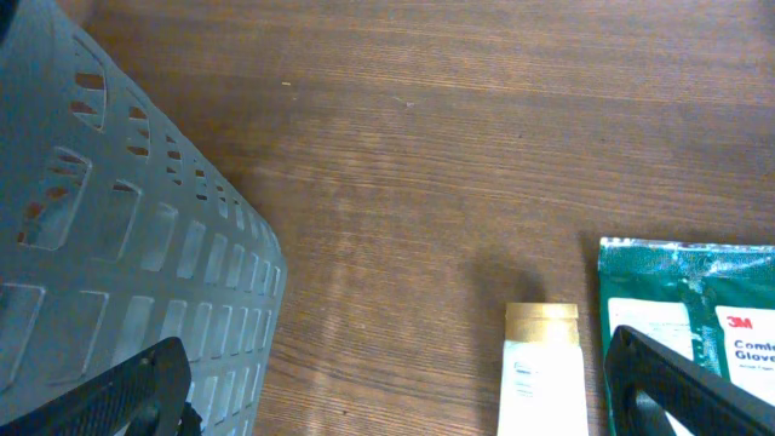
| sideways alignment to the thin green packet at column 687, row 291 | Right by 21.4 centimetres |
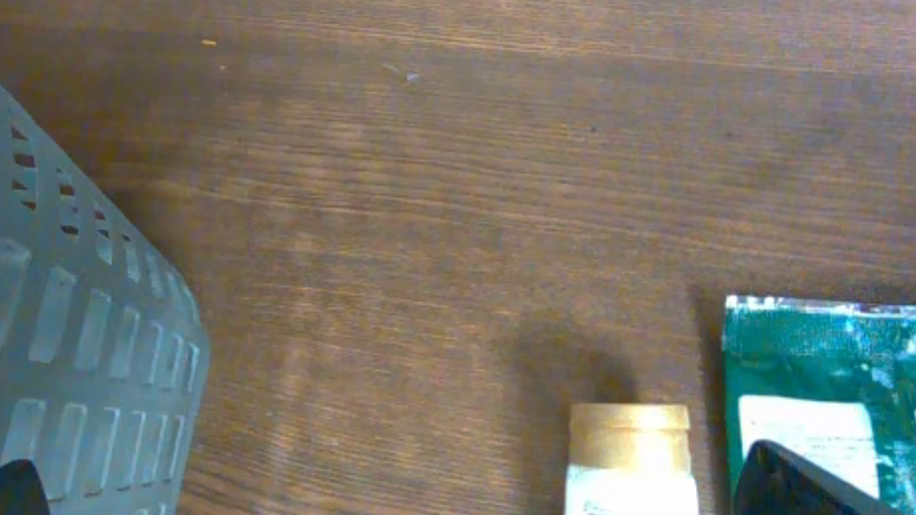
| sideways alignment to the thin green packet at column 869, row 384 | Right by 21.5 centimetres |
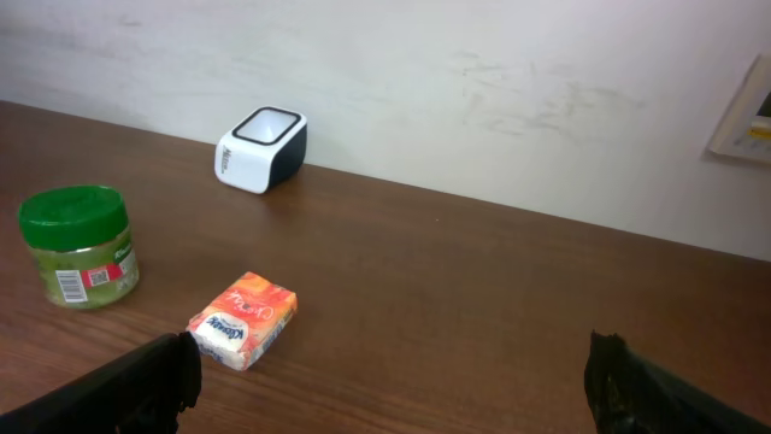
| sideways alignment to the orange packet at column 236, row 327 | Left by 11.0 centimetres |
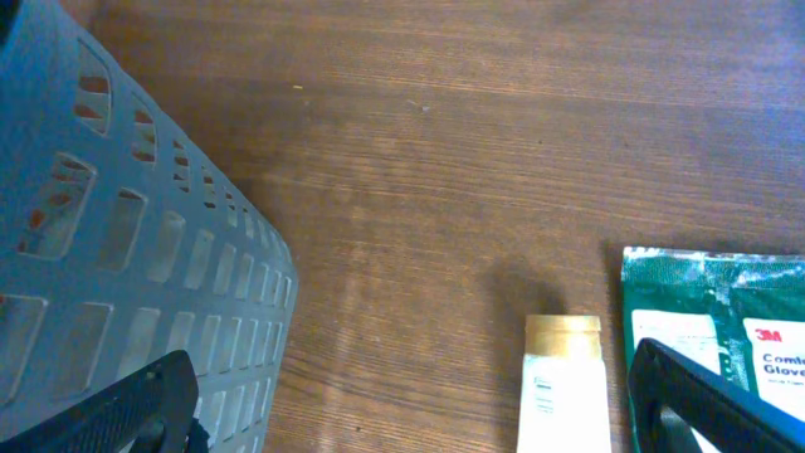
| sideways alignment to the thin green packet at column 713, row 302 | Right by 21.5 centimetres |
